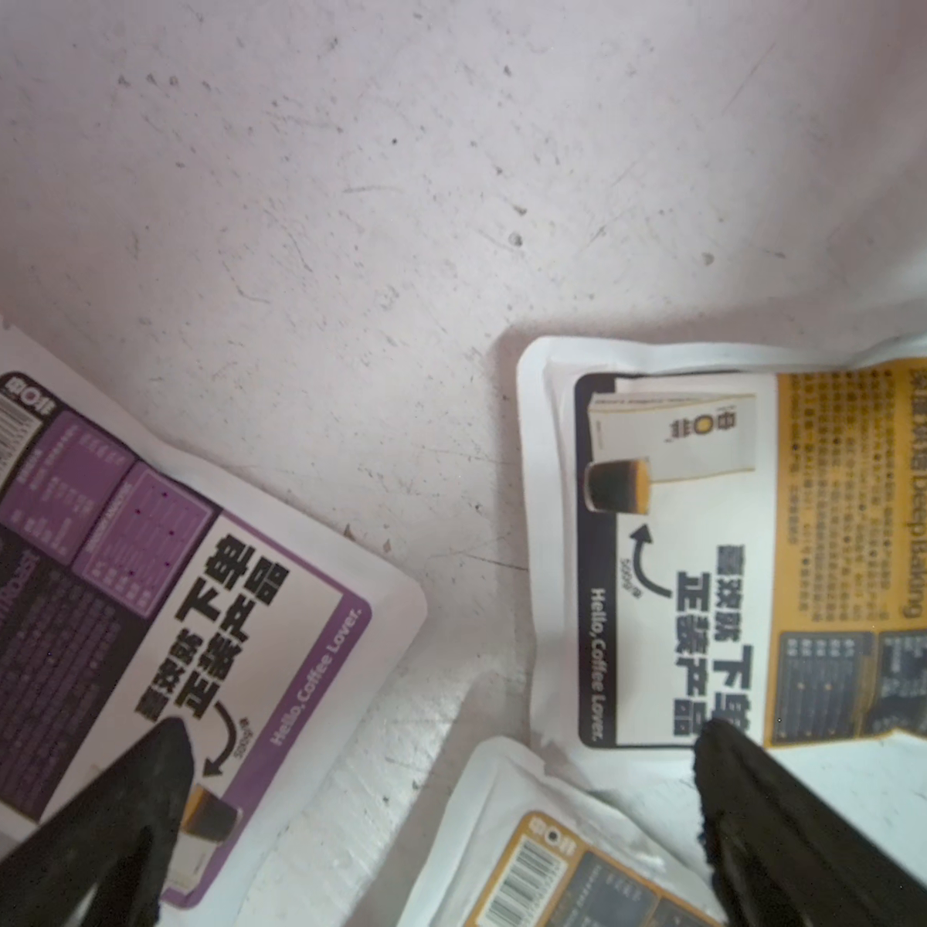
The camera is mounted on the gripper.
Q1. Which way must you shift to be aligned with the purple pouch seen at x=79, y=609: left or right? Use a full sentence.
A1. Compared with the jaws, the purple pouch seen at x=79, y=609 is off to the left.

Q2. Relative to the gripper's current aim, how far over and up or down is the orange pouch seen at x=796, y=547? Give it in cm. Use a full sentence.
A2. The alignment correction needed for the orange pouch seen at x=796, y=547 in the gripper's frame is 7.5 cm right and 2.3 cm up.

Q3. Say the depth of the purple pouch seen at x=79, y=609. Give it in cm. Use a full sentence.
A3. From the lens, the purple pouch seen at x=79, y=609 is about 11.3 cm away.

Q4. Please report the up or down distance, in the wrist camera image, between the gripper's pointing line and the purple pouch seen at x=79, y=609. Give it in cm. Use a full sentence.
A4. In the wrist view, the vertical jog that puts the tool tip in line with the purple pouch seen at x=79, y=609 is 0.9 cm up.

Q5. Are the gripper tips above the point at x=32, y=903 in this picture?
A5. Yes.

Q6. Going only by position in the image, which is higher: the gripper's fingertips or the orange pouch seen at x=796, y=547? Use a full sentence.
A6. The orange pouch seen at x=796, y=547 is higher in the image.

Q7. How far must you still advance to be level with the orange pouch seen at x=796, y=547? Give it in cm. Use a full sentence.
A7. Along the gripper's pointing direction, the orange pouch seen at x=796, y=547 lies ahead of the fingertips by 2.7 cm.

